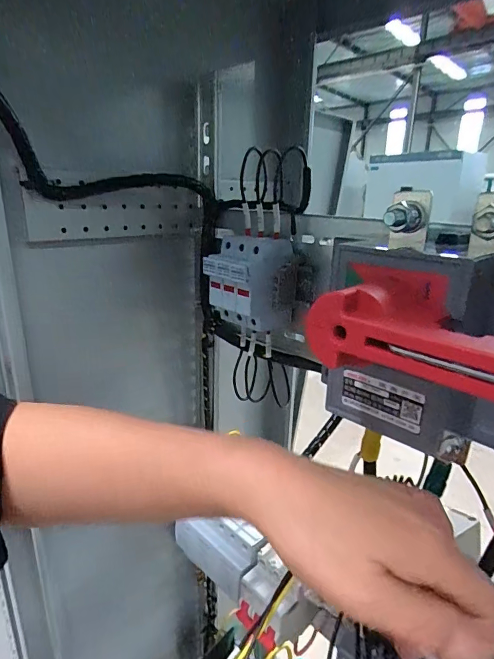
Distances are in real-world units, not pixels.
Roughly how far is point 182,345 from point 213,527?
0.210 meters

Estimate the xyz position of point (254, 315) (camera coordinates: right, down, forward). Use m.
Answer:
(0.006, -0.012, 0.347)

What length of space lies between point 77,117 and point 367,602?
42.5 cm

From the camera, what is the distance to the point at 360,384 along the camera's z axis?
251 mm

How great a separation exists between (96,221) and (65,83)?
109mm

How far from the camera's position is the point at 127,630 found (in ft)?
1.850

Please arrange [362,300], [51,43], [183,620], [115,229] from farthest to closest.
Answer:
[183,620] → [115,229] → [51,43] → [362,300]

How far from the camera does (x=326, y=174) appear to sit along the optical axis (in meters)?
0.712

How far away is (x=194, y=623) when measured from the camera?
2.014 ft

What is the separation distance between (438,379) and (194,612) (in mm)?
624

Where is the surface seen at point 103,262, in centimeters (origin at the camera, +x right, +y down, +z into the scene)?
(-14.0, -6.5, 39.9)

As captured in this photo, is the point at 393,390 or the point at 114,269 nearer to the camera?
the point at 393,390

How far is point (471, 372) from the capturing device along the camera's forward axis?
15.2 centimetres

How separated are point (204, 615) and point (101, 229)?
579 millimetres

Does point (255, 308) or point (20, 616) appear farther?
point (20, 616)

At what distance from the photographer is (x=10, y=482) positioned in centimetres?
26.5

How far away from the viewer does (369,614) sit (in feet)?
0.606

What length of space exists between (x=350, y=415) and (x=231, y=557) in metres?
0.258

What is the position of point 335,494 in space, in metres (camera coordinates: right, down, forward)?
(0.046, 0.086, 0.212)

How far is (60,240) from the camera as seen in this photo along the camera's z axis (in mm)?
359

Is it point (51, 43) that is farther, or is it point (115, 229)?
point (115, 229)

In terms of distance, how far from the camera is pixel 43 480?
0.263 meters

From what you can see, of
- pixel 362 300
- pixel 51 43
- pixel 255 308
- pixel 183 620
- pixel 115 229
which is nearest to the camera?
pixel 362 300
